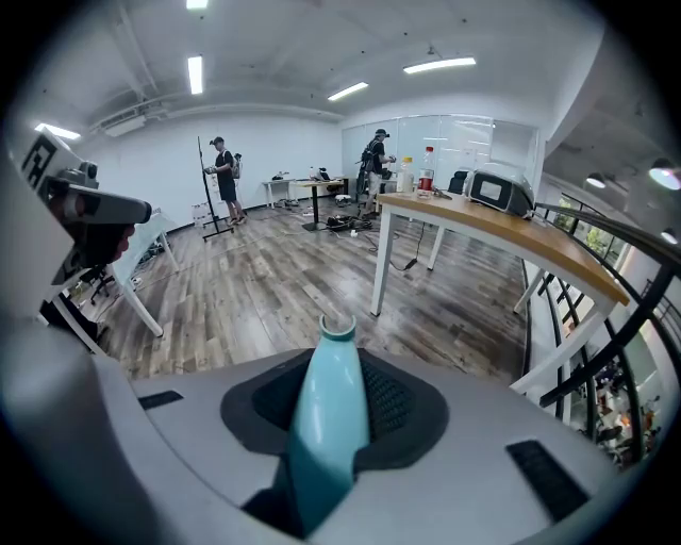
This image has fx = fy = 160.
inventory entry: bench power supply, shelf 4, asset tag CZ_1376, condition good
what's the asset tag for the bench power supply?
CZ_1376
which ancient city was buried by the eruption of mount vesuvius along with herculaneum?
pompeii
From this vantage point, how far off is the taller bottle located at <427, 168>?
57 centimetres
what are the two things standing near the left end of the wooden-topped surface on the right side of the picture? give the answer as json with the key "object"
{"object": "bottles"}
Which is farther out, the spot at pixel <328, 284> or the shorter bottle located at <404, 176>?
The spot at pixel <328, 284>
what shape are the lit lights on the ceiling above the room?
long, thin rectangles
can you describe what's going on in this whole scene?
it's a wide fisheye view of a bright room with white walls and a wood-look floor. two people in dark tops and caps are standing toward the back among tables and some clutter, and a wooden-topped table with bottles on it is on the right next to a black railing. a shiny teal piece sticks up from the grey equipment in the foreground.
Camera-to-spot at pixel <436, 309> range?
110 centimetres
